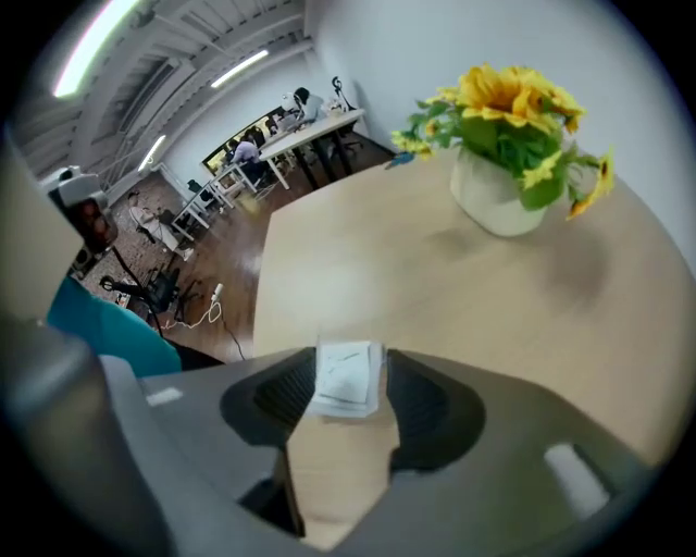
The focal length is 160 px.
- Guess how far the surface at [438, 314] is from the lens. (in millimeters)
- Maybe 131 millimeters.
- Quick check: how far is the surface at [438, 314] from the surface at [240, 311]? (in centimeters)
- Estimated: 161.7 centimeters.
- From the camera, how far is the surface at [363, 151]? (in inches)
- Maybe 86.6 inches.
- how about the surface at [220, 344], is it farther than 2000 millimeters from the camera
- no
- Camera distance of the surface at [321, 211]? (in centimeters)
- The camera is 27.5 centimeters from the surface at [321, 211].
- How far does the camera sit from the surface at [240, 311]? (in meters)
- The surface at [240, 311] sits about 1.314 meters away.
